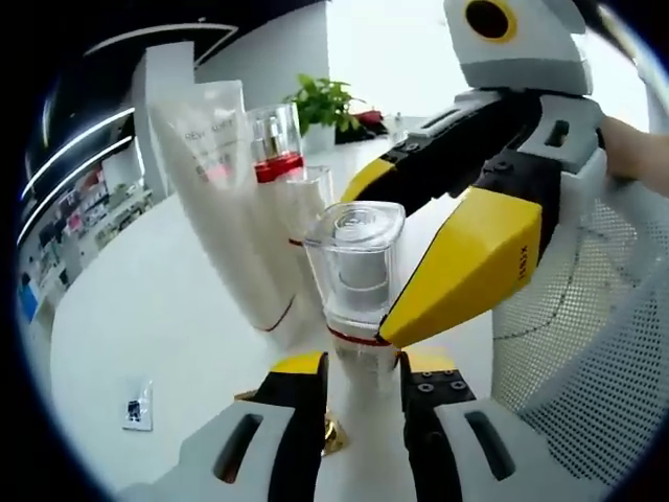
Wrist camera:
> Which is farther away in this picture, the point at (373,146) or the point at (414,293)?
point at (373,146)
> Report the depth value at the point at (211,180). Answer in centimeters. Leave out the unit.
8.2
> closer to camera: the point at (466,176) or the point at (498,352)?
point at (466,176)
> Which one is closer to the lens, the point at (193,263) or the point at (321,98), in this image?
point at (193,263)
